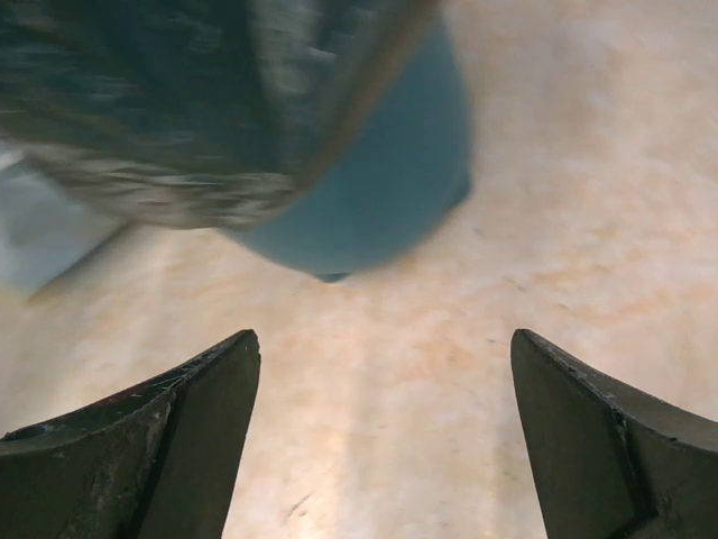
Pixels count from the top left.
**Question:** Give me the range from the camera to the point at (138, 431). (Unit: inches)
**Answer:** Approximately 3.2 in

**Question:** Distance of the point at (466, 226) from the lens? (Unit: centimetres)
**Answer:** Approximately 35.8 cm

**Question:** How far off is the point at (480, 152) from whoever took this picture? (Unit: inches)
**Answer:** Approximately 14.9 in

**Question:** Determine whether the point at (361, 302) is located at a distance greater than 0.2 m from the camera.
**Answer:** Yep

